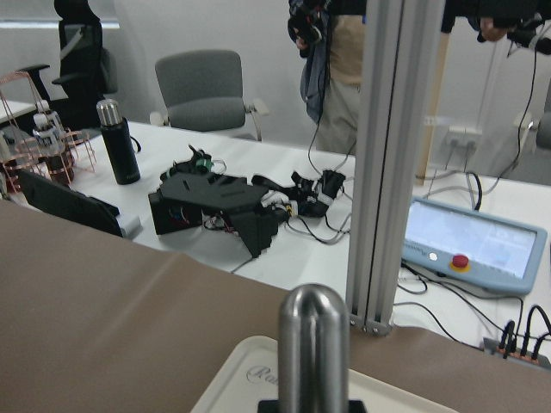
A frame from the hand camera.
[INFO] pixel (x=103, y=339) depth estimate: 587 millimeters
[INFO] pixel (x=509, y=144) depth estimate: 2155 millimeters
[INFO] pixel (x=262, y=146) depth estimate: 1348 millimeters
